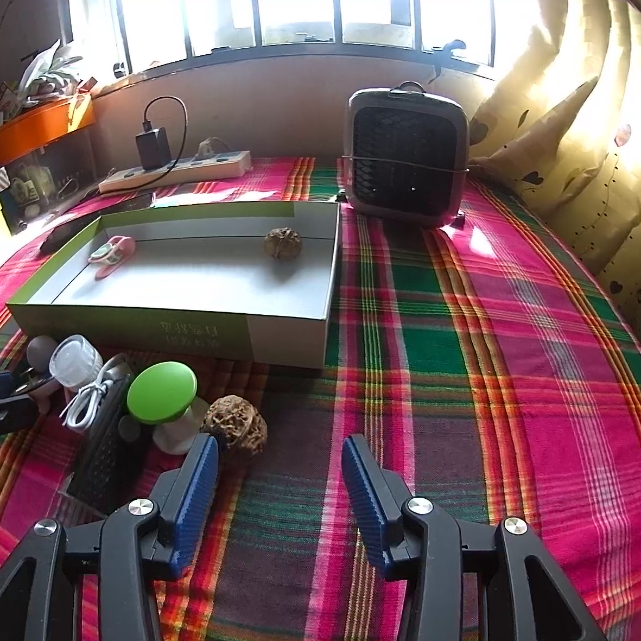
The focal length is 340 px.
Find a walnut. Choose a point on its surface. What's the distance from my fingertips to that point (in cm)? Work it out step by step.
Where the fingertips would meet: pixel (279, 450), depth: about 12.9 cm
Walnut: pixel (284, 243), depth: about 23.1 cm
Ahead = object depth - fingertip depth = 23.1 - 12.9 = 10.2 cm
Right of the fingertips: about 0.4 cm
Down from the fingertips: about -11.9 cm
Straight-line distance = sqrt(ahead^2 + right^2 + down^2) = sqrt(10.2^2 + 0.4^2 + (-11.9)^2) = 15.7 cm
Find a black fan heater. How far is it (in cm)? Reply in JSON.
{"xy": [406, 157], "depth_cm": 23.7}
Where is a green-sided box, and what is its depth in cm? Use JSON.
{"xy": [148, 319], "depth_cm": 17.3}
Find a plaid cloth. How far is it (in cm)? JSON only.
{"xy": [469, 374], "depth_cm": 16.6}
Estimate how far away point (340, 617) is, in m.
0.095
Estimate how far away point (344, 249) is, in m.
0.259
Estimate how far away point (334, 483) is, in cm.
13.4
